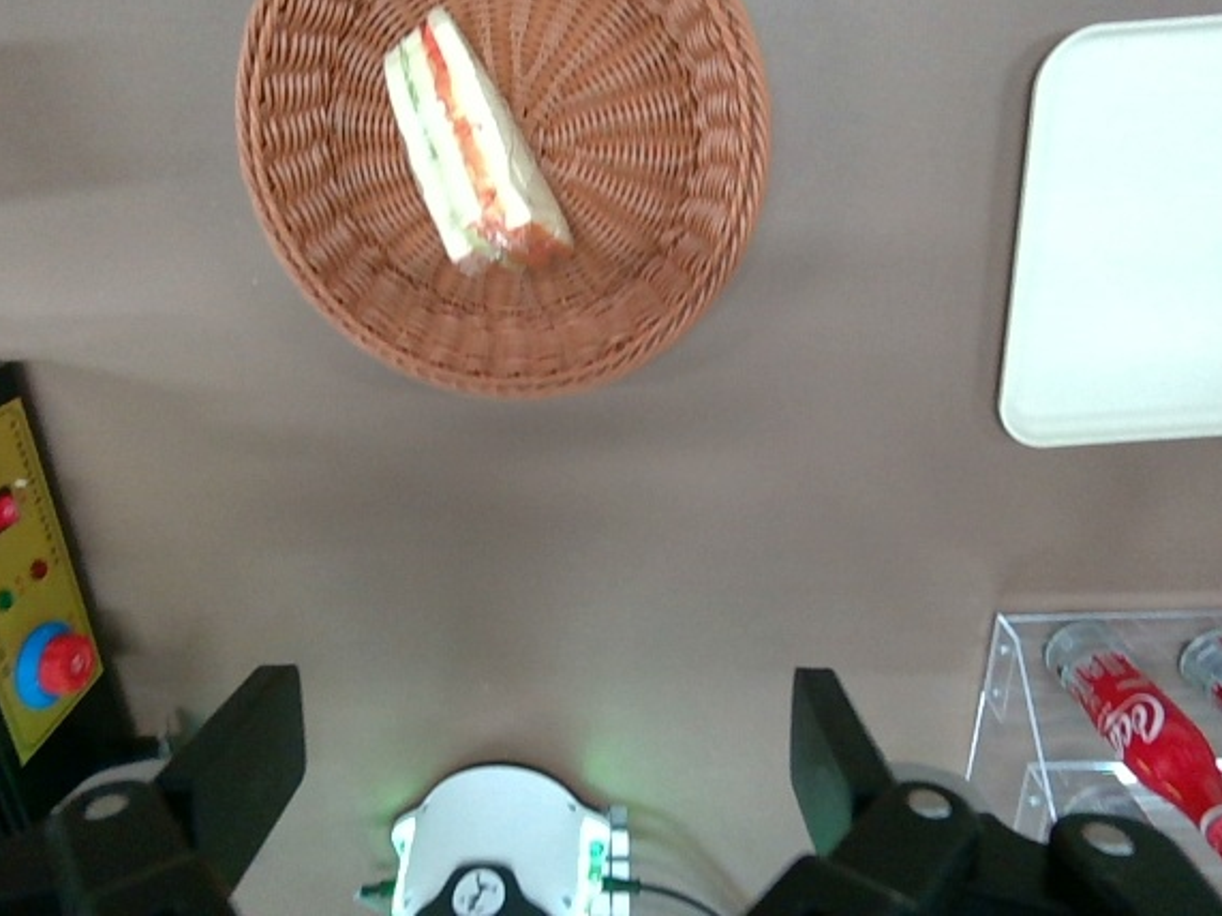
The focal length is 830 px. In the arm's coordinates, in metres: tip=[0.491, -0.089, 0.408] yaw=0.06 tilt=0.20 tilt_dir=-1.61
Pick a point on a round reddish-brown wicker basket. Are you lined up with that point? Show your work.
Round reddish-brown wicker basket: at (653, 234)
Spot straight below the gripper: (603, 278)
Gap right in the image ≈ 0.032 m
Gap up in the image ≈ 0.028 m
Image right, in the arm's axes = (cos(yaw), sin(yaw)) = (cos(0.06), sin(0.06)) = (0.998, 0.060)
Image up, in the arm's axes = (-sin(yaw), cos(yaw)) = (-0.060, 0.998)
Move = gap right × image right + gap up × image up = 0.032 × (0.998, 0.060) + 0.028 × (-0.060, 0.998) = (0.030, 0.030) m
Goal = tip + move = (0.491, -0.089) + (0.030, 0.030) = (0.521, -0.059) m
Distance to move = √(0.030² + 0.030²) = 0.042 m
Lined up (within 0.02 m)? 0.042 ≥ 0.02, so no
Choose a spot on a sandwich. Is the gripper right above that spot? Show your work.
Sandwich: at (471, 146)
Spot straight below the gripper: (603, 278)
Gap right in the image ≈ -0.063 m
Gap up in the image ≈ 0.085 m
Image right, in the arm's axes = (cos(yaw), sin(yaw)) = (cos(0.06), sin(0.06)) = (0.998, 0.060)
Image up, in the arm's axes = (-sin(yaw), cos(yaw)) = (-0.060, 0.998)
Move = gap right × image right + gap up × image up = -0.063 × (0.998, 0.060) + 0.085 × (-0.060, 0.998) = (-0.068, 0.081) m
Goal = tip + move = (0.491, -0.089) + (-0.068, 0.081) = (0.423, -0.008) m
Distance to move = √((-0.068)² + 0.081²) = 0.106 m
Lined up (within 0.02 m)? 0.106 ≥ 0.02, so no
